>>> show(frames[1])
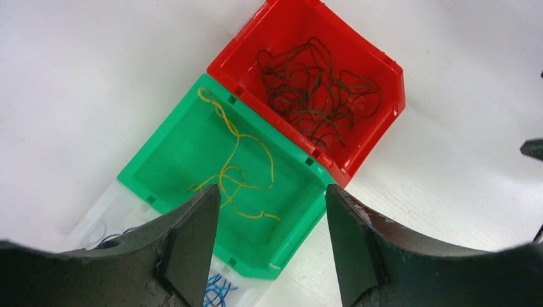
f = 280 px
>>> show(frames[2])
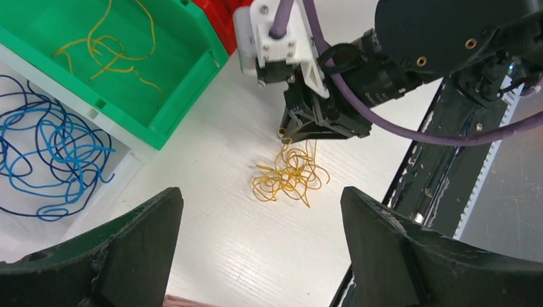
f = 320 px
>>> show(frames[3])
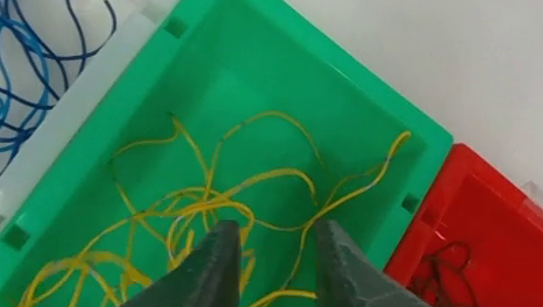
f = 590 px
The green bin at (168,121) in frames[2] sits 302 mm from the camera.
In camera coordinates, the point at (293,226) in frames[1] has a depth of 286 mm.
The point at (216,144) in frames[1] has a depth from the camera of 318 mm.
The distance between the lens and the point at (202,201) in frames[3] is 278 mm.
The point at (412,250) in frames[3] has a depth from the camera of 228 mm.
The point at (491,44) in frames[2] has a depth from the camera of 173 mm.
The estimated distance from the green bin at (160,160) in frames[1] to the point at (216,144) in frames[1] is 69 mm.
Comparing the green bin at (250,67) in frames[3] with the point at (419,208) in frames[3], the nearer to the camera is the point at (419,208) in frames[3].
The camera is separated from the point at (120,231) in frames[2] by 90 mm.
